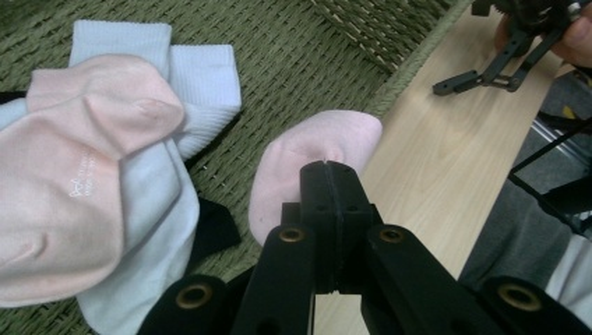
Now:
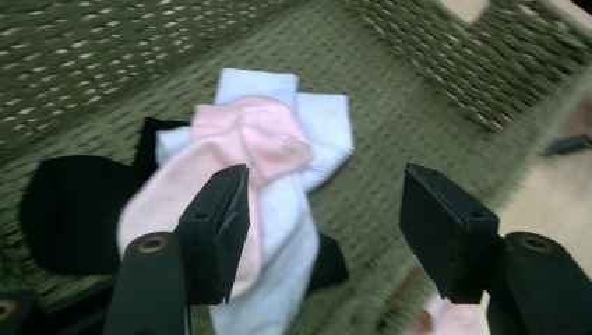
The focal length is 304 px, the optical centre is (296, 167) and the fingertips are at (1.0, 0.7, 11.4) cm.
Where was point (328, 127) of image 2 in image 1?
[211, 83]
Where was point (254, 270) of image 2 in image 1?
[115, 254]
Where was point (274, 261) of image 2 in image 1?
[149, 238]
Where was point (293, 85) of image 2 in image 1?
[166, 37]
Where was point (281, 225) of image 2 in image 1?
[153, 200]
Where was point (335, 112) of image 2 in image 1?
[219, 65]
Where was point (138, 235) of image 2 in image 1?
out of view
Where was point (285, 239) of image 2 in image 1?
[160, 213]
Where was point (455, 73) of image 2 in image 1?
[350, 11]
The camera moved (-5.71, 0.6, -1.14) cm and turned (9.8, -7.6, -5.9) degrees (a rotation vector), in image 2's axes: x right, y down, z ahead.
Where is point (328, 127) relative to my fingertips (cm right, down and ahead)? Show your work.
Match in image 1: (211, 83)
Lens distortion: small
With the camera's turn undone = (211, 83) rotated by (-9.8, 7.6, 5.9) degrees = (261, 133)
Shift in x = 261 - 328 = -67 px
Pixels from centre = 261 - 296 = -35 px
Depth = (focal length × move right - pixels from centre × move ahead) / shift = (304 × (-5.71) - (-35) × (-1.14)) / (-67) = (-1735.84 - 39.9) / (-67) = -1775.74 / (-67) = 26.5 cm
Right of the camera = (x - centre x) × depth / focal length = (328 - 296) × 26.5 / 304 = 2.8 cm
Down from the camera = (y - centre y) × depth / focal length = (127 - 167) × 26.5 / 304 = -3.5 cm
Offset = (right, down, depth) - fingertips = (2.8, -3.5, 26.5) - (1.0, 0.7, 11.4) = (1.8, -4.2, 15.1) cm
Between the fingers? no
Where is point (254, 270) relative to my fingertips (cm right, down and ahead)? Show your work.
Match in image 1: (115, 254)
Lens distortion: small
With the camera's turn undone = (115, 254) rotated by (-9.8, 7.6, 5.9) degrees = (147, 288)
Shift in x = 147 - 254 = -107 px
Pixels from centre = 147 - 296 = -149 px
Depth = (focal length × move right - pixels from centre × move ahead) / shift = (304 × (-5.71) - (-149) × (-1.14)) / (-107) = (-1735.84 - 169.86) / (-107) = -1905.7 / (-107) = 17.8 cm
Right of the camera = (x - centre x) × depth / focal length = (254 - 296) × 17.8 / 304 = -2.5 cm
Down from the camera = (y - centre y) × depth / focal length = (270 - 167) × 17.8 / 304 = 6.0 cm
Offset = (right, down, depth) - fingertips = (-2.5, 6.0, 17.8) - (1.0, 0.7, 11.4) = (-3.5, 5.3, 6.4) cm
Between the fingers? no
